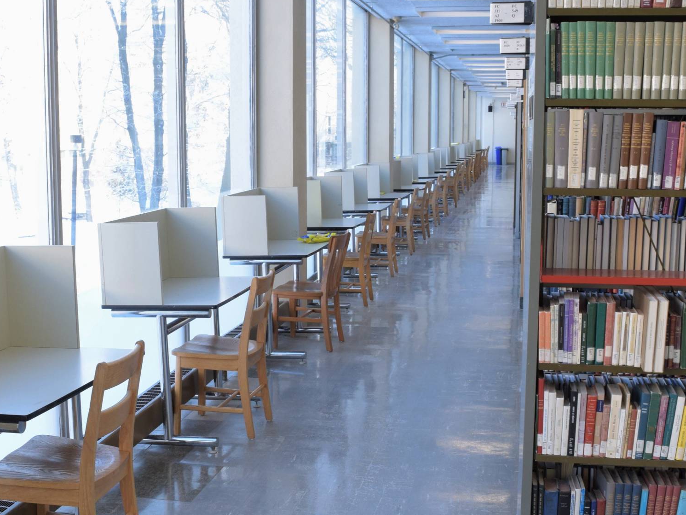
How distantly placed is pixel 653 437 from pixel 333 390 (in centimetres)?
248

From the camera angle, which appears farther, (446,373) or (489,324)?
(489,324)

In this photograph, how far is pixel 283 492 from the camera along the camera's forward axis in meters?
3.67

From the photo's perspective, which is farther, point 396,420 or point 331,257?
point 331,257

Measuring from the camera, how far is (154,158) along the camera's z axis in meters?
5.08

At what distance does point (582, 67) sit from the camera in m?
2.73

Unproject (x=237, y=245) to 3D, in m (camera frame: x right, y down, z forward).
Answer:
(-0.75, -0.09, 5.93)

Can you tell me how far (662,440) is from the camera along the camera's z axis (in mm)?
2854

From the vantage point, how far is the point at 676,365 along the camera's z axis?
2.84m

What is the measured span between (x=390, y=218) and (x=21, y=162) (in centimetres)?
506

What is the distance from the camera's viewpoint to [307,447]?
417 cm

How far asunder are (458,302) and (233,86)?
8.95ft

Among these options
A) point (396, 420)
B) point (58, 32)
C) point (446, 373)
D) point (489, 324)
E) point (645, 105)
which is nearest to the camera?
point (645, 105)

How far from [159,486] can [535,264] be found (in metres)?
2.01

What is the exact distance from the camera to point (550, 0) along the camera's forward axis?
2.71 metres

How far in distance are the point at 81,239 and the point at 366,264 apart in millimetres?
3564

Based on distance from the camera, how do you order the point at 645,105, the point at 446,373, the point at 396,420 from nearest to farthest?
the point at 645,105 < the point at 396,420 < the point at 446,373

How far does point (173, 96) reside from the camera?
531cm

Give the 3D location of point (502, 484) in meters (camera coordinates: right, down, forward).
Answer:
(0.71, 1.01, 3.72)

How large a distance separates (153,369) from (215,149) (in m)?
1.85

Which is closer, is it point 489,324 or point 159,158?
point 159,158

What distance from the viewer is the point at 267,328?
581 cm

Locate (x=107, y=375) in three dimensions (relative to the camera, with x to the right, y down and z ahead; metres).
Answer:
(-0.74, 0.37, 2.69)
